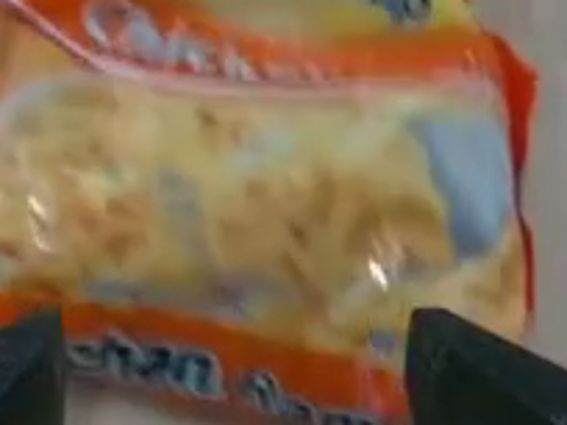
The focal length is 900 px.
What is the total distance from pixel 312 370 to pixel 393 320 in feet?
0.05

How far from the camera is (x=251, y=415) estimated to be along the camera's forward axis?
0.16 metres

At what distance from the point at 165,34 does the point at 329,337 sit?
0.188 feet

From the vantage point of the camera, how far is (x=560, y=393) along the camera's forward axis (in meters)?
0.09

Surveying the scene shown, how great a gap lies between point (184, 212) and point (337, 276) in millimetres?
26

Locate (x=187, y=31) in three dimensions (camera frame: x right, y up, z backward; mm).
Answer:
(-17, 31, -153)

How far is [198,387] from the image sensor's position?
0.15 metres

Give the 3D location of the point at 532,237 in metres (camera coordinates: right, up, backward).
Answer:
(0.053, -0.005, -0.204)

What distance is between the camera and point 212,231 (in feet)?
0.46

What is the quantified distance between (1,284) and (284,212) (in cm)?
4.6

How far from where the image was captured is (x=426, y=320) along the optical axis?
10.6cm

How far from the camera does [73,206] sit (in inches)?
5.46

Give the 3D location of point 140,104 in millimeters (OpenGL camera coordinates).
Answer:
(-24, 18, -147)

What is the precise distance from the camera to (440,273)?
149mm

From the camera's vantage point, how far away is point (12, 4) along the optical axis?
0.15 metres

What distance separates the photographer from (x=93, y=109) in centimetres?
14.5
